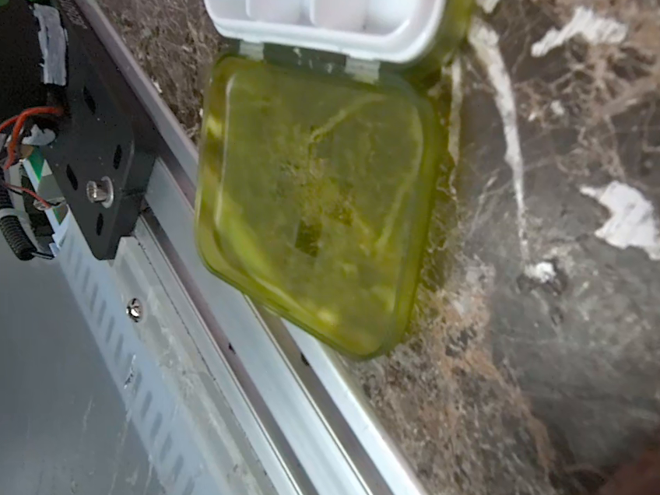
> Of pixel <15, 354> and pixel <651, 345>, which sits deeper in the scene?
pixel <15, 354>
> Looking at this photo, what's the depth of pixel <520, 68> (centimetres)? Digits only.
11.3
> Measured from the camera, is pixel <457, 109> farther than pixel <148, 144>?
No
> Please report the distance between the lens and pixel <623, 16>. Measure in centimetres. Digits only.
9.5
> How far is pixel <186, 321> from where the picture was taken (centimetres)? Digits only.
23.6
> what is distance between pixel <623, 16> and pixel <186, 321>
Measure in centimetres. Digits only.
19.5
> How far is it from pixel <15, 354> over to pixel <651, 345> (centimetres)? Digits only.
41.5
